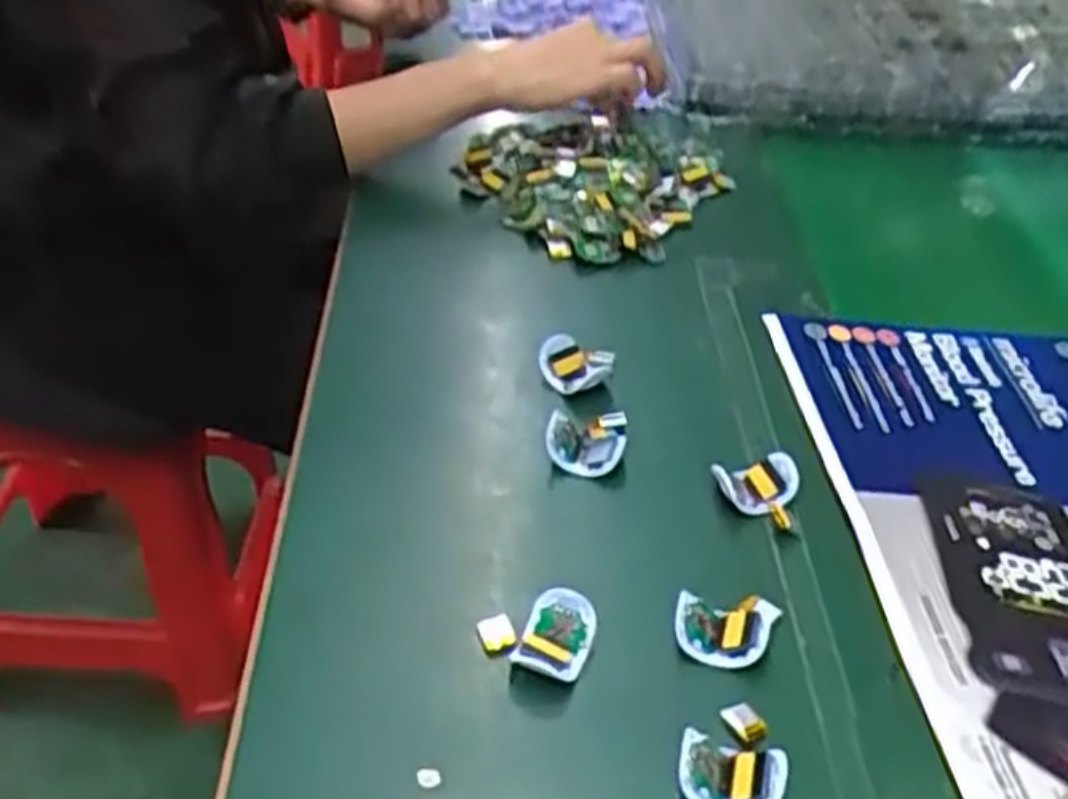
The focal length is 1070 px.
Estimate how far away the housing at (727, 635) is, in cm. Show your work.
Opposite edges: (674, 616), (782, 616)
Actual size: about 5.0 cm
Apparent size = 782 - 674 = 108 px
Distance = focal length * actual size / apparent size = 1070 * 5.0 / 108 = 49.5 cm
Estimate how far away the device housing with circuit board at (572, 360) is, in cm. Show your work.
Opposite edges: (538, 363), (615, 363)
Actual size: about 4.7 cm
Apparent size = 615 - 538 = 77 px
Distance = focal length * actual size / apparent size = 1070 * 4.7 / 77 = 65.3 cm
